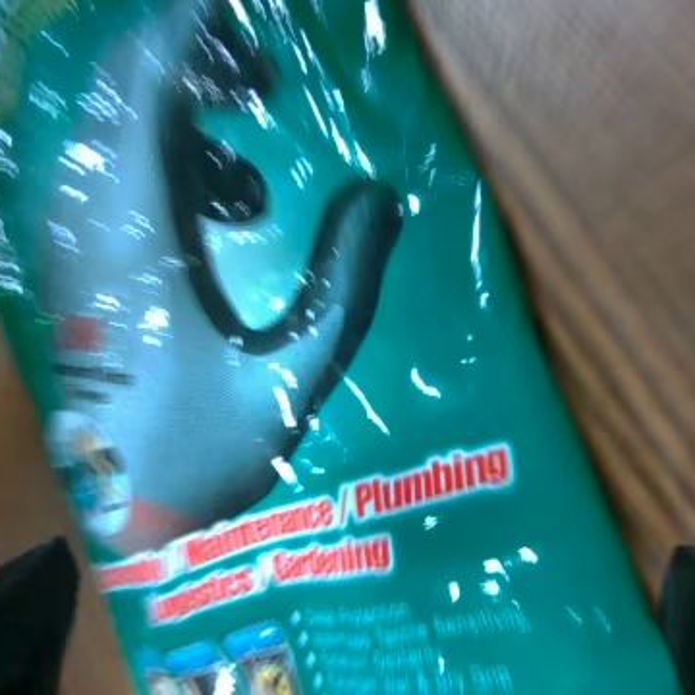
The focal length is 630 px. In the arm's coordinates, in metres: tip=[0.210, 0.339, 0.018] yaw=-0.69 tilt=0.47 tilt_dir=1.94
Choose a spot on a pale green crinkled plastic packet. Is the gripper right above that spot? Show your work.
Pale green crinkled plastic packet: pixel (192, 161)
Going straight down, the gripper lands at: (409, 523)
Gap right in the image ≈ -0.046 m
Gap up in the image ≈ 0.063 m
Image right, in the arm's axes = (cos(yaw), sin(yaw)) = (cos(-0.69), sin(-0.69)) = (0.771, -0.637)
Image up, in the arm's axes = (-sin(yaw), cos(yaw)) = (0.637, 0.771)
Move = gap right × image right + gap up × image up = -0.046 × (0.771, -0.637) + 0.063 × (0.637, 0.771) = (0.005, 0.078) m
New position = tip + move = (0.210, 0.339) + (0.005, 0.078) = (0.215, 0.417) m
Length of the move = √(0.005² + 0.078²) = 0.078 m
Lined up (within 0.02 m)? 0.078 ≥ 0.02, so no
